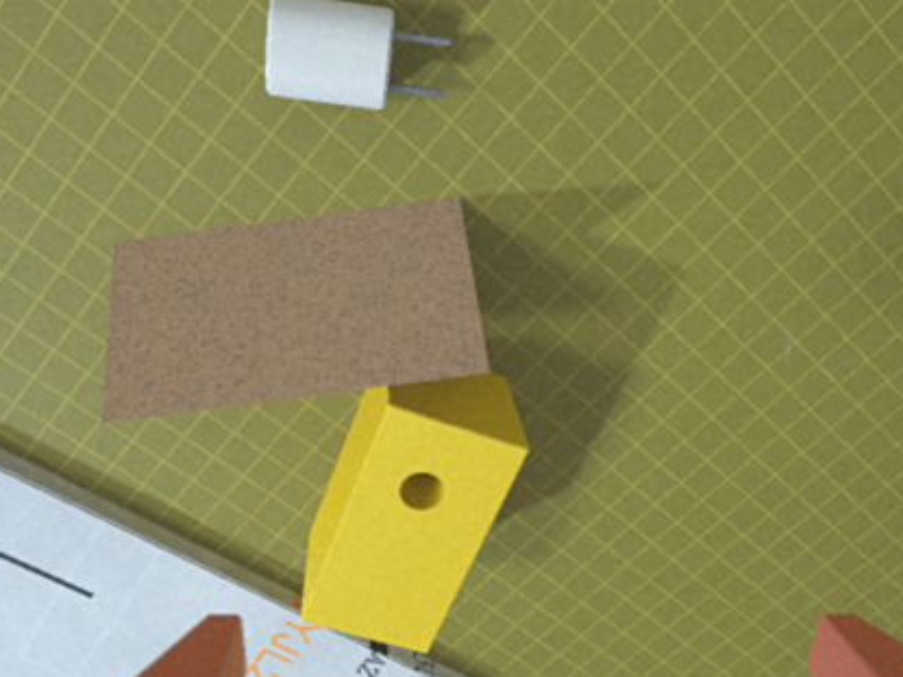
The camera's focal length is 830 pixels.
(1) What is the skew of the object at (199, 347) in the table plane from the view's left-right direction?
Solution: 6°
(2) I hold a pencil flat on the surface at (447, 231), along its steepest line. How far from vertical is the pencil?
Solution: 36°
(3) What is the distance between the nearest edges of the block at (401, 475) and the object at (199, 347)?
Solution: 0.6 centimeters
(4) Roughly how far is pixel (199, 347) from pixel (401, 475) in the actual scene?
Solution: 6.7 centimeters
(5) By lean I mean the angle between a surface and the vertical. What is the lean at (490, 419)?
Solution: 0°
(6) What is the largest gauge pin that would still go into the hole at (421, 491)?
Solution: 1.3 centimeters
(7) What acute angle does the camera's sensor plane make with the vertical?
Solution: 68°
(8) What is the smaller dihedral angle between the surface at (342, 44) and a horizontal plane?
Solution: 5°
